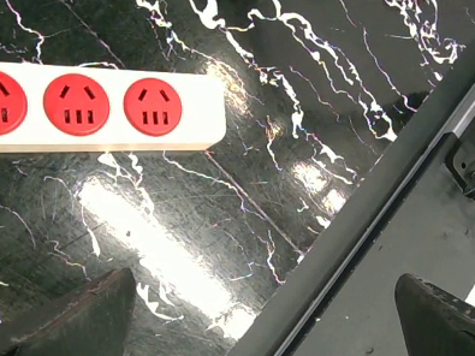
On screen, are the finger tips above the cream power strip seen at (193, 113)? Nope
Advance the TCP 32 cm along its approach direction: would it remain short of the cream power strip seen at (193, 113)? Nope
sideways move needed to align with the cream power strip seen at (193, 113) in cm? Left: 5.1 cm
